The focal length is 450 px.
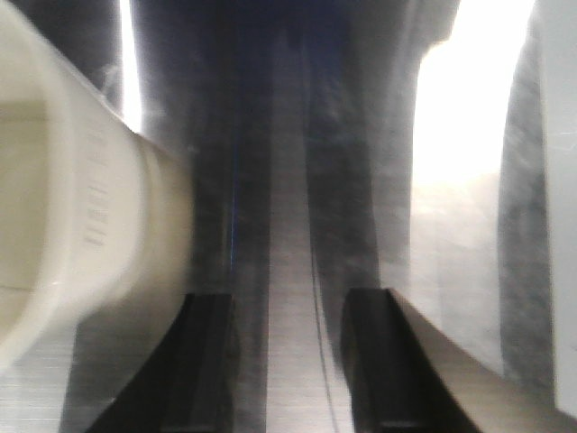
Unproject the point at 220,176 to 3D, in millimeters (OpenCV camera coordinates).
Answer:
(-37, -14, 244)

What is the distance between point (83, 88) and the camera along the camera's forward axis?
0.169 m

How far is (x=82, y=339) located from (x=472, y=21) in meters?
0.279

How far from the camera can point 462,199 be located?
0.812ft

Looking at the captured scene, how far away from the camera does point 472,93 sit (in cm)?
25.6

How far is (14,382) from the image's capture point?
0.230 m

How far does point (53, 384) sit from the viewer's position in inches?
9.05

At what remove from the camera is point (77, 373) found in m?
0.230

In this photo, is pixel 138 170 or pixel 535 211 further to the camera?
pixel 535 211

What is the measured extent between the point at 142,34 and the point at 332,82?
0.111 meters

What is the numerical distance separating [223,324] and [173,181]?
161 millimetres

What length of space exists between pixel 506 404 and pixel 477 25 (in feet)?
0.812

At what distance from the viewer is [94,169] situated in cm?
15.6

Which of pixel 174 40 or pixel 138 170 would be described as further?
pixel 174 40

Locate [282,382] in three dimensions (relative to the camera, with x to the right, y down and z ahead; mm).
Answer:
(-3, 93, 230)

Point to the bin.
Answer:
(81, 208)

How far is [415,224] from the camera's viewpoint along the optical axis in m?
0.242
